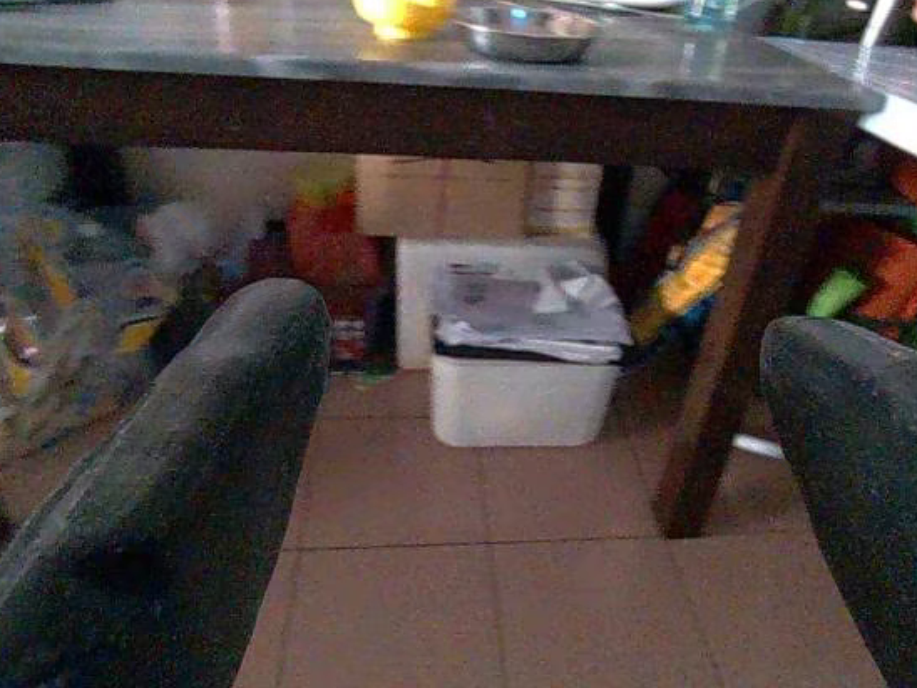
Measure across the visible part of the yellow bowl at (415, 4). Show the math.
Real size: about 10.7 cm
Edge pixels: (353, 4), (454, 4)
Size in pixels = 454 - 353 = 101 px
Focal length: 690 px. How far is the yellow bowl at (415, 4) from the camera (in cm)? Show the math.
Distance = focal length * real size / size in pixels = 690 * 10.7 / 101 = 73.1 cm
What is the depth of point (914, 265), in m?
1.186
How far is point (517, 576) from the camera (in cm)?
100.1
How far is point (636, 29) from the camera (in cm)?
89.3
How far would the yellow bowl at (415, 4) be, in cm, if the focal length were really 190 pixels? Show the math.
Distance = focal length * real size / size in pixels = 190 * 10.7 / 101 = 20.1 cm
